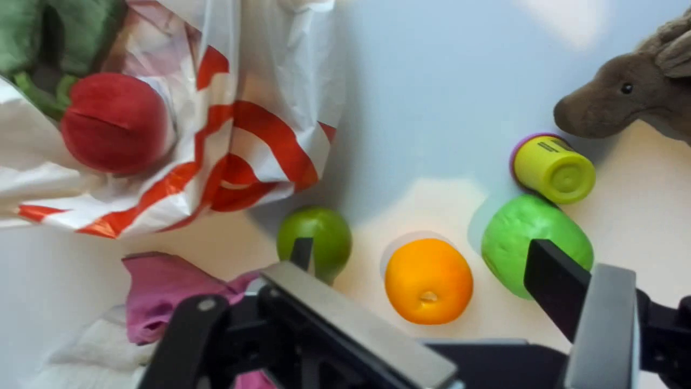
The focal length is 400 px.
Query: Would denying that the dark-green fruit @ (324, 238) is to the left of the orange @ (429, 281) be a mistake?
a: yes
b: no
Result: a
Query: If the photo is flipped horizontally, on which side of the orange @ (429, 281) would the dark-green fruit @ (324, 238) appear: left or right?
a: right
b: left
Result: a
